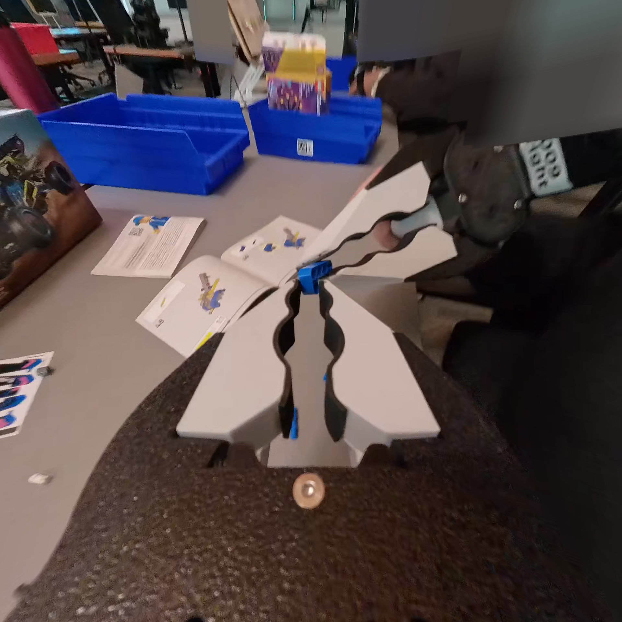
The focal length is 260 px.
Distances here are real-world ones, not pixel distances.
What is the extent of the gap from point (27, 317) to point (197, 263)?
18.5 centimetres

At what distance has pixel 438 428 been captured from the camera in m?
0.07

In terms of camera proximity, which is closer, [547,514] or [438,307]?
[547,514]

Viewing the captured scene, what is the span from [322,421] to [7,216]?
0.40 m

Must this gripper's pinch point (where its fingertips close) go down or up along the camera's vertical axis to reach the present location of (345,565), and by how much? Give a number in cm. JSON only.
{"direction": "down", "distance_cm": 5.5}

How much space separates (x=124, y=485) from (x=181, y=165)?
0.49m

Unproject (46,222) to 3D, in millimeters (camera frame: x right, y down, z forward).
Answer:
(-329, -110, 325)

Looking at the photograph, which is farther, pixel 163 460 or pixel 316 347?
pixel 316 347

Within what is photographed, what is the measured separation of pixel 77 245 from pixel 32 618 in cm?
45.9

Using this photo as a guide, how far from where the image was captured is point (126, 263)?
339mm

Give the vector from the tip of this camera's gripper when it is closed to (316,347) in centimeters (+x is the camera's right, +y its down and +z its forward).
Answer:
(0.5, 5.1, 10.7)

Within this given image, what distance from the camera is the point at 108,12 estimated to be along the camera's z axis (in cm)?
252.7

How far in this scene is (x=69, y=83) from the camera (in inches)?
149.30

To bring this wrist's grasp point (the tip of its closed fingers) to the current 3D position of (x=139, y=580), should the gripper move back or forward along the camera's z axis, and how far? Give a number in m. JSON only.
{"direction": "back", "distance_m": 0.113}

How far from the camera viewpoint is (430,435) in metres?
0.06

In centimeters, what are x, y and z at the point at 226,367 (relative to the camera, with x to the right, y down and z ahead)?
(-2.6, 1.8, 8.2)

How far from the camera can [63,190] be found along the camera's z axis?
1.119 ft

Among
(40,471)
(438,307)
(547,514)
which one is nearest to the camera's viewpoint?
(547,514)

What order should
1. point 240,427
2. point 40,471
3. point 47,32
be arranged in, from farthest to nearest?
point 47,32 > point 40,471 > point 240,427

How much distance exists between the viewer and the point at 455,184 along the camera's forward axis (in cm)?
16.5

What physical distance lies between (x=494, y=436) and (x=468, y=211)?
15.3 centimetres

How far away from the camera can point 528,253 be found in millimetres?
233

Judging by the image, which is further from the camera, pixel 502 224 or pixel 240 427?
pixel 502 224

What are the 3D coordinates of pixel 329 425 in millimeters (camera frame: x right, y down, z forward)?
(6, 36, 82)

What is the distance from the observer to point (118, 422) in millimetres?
212

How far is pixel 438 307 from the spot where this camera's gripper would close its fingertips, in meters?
0.32

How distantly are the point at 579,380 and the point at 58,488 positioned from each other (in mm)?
348
